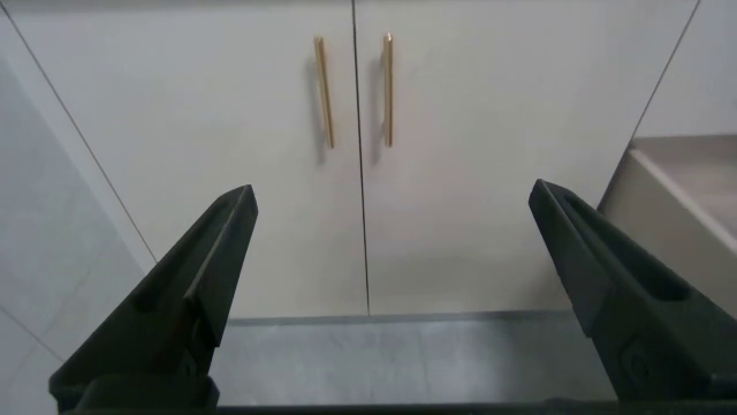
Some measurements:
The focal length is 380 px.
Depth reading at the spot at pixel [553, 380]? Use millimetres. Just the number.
850
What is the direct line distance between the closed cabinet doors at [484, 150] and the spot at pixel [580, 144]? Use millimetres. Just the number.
149
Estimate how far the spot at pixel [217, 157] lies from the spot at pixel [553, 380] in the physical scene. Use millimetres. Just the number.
863
